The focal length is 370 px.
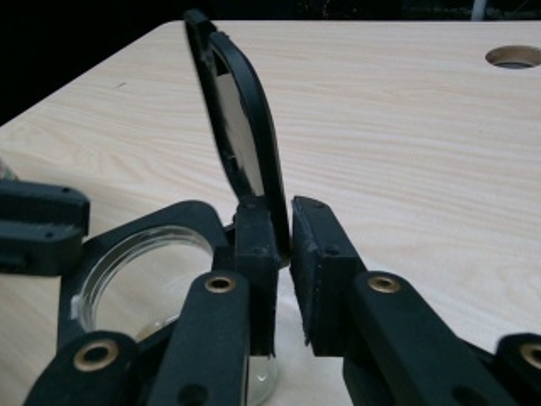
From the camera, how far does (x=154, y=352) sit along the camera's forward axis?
0.200 ft

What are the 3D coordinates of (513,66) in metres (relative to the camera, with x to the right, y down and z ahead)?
(0.235, -0.133, 0.370)

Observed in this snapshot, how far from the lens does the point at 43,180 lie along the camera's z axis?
359mm

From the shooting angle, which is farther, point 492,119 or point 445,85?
point 445,85

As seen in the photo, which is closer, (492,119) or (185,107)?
(492,119)

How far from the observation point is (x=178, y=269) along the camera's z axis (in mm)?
250

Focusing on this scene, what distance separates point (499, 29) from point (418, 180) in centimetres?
26.1

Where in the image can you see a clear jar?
[136,283]

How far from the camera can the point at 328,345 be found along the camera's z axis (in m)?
0.080

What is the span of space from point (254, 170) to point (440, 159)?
21.7cm

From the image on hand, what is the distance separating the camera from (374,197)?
268 millimetres

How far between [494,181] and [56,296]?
0.316 m

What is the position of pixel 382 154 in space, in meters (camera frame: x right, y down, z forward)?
(0.089, -0.039, 0.299)

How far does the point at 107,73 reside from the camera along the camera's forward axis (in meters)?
0.529

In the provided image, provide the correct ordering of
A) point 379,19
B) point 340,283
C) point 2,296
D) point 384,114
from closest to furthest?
point 340,283 → point 2,296 → point 384,114 → point 379,19

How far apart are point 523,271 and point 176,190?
0.246 m

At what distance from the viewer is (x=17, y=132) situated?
44.7cm

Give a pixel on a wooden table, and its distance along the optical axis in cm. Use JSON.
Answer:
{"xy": [440, 153], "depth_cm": 28.9}

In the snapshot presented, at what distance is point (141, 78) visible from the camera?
0.493m
